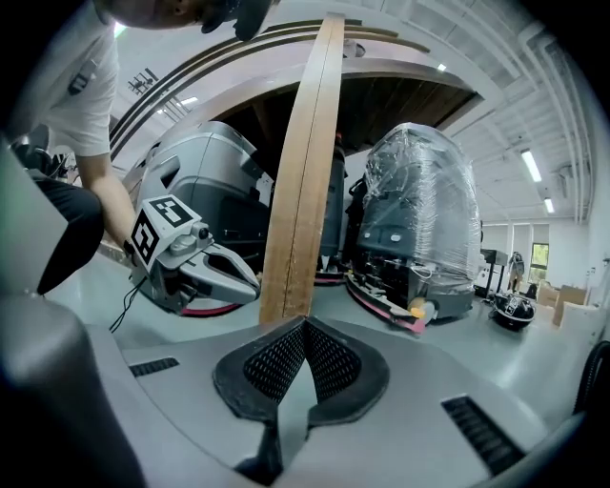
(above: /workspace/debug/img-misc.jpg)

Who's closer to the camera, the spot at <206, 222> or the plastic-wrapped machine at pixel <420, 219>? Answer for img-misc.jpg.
the spot at <206, 222>

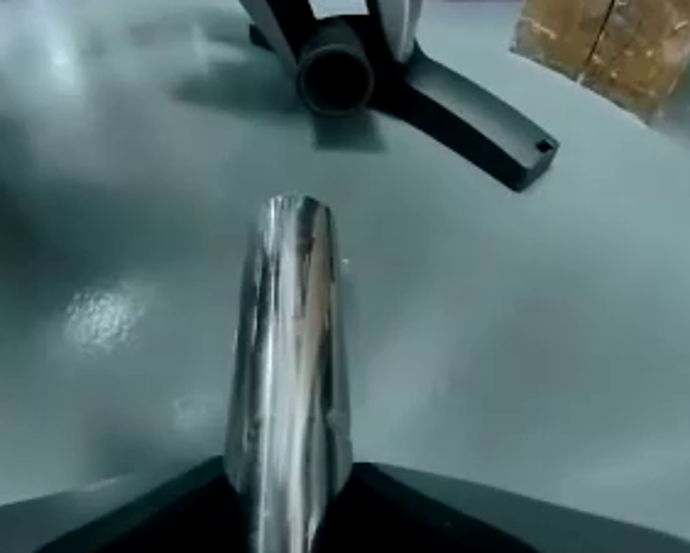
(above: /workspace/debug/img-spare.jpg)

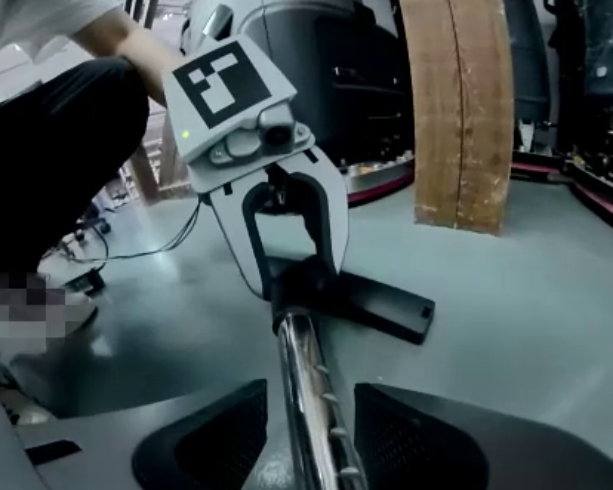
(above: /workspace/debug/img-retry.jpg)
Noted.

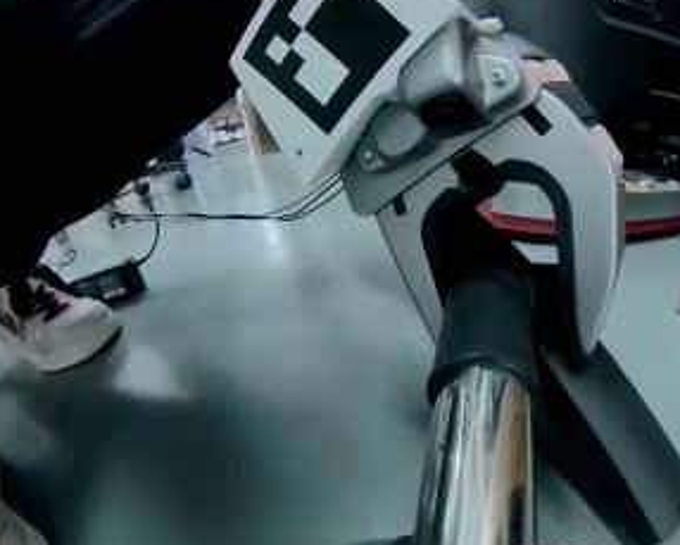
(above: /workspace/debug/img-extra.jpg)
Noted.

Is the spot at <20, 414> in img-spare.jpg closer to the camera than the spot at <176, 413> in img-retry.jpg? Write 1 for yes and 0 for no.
0

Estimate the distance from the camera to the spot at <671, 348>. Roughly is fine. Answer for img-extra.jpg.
21 cm

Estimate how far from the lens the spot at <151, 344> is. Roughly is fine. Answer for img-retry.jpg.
23 cm

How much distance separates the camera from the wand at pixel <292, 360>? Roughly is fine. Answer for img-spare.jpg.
10 cm

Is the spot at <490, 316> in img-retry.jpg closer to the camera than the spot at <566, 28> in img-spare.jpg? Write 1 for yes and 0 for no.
1

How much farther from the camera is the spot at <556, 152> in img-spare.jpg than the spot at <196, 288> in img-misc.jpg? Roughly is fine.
8 cm

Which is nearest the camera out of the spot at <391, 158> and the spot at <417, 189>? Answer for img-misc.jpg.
the spot at <417, 189>

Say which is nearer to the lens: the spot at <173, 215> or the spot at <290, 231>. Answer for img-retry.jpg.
the spot at <290, 231>

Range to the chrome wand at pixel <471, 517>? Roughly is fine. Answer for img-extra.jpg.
7 cm

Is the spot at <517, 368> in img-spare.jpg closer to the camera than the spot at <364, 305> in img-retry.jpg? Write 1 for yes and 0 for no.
1

